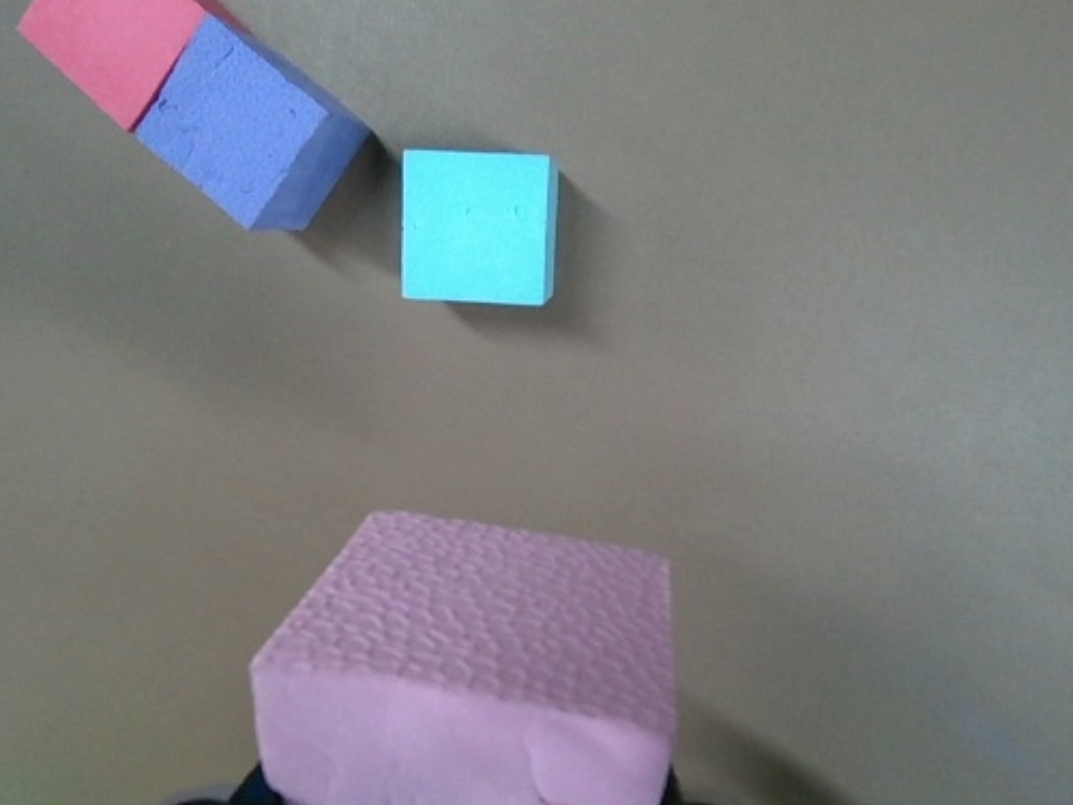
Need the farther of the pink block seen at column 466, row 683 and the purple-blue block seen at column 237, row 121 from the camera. The purple-blue block.
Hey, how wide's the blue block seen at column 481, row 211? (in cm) 6.1 centimeters.
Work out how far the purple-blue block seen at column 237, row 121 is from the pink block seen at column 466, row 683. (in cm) 30.0 centimeters.
